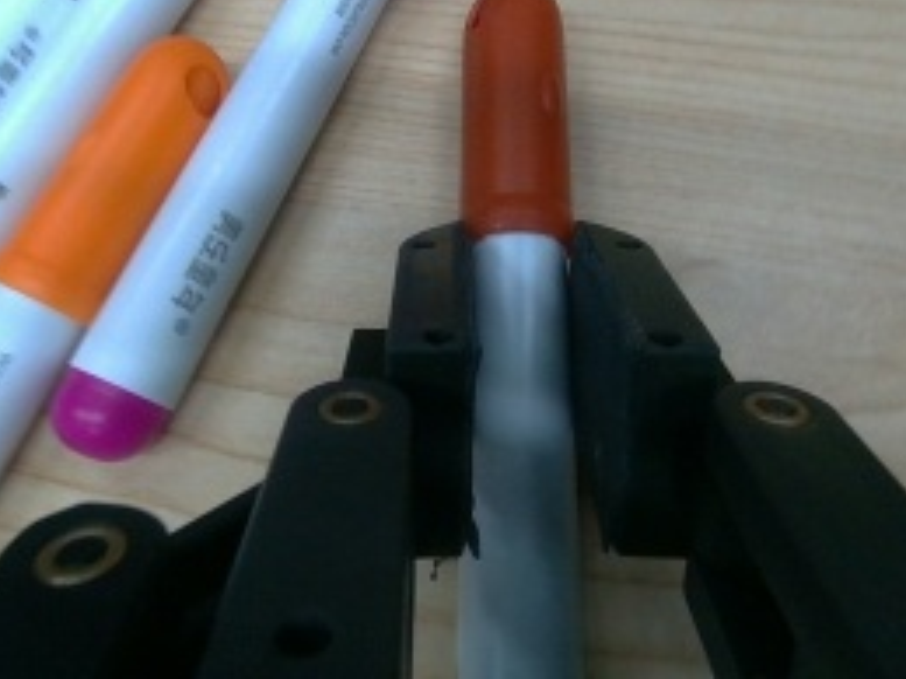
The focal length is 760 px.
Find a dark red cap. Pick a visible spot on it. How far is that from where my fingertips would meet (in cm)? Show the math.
Where the fingertips would meet: pixel (503, 302), depth ≈ 11.2 cm
Dark red cap: pixel (515, 103), depth ≈ 9.8 cm
Ahead = object depth - fingertip depth = 9.8 - 11.2 = -1.4 cm
Right of the fingertips ≈ 0.1 cm
Down from the fingertips ≈ -2.6 cm
Distance = sqrt(ahead^2 + right^2 + down^2) = sqrt((-1.4)^2 + 0.1^2 + (-2.6)^2) = 3.0 cm
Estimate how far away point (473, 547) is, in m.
0.082
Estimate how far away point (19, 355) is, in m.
0.102
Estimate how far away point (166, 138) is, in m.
0.114
